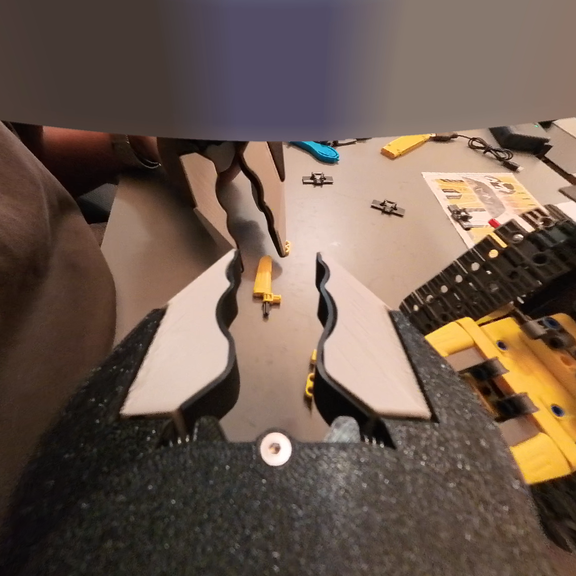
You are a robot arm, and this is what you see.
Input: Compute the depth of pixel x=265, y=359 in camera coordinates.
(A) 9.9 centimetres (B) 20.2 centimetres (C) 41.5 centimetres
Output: (B)
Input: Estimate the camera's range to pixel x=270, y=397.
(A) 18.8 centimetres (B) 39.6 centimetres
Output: (A)
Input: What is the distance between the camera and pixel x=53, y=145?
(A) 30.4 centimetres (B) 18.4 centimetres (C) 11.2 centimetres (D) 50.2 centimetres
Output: (A)
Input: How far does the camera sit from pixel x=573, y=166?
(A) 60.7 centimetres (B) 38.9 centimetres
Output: (B)
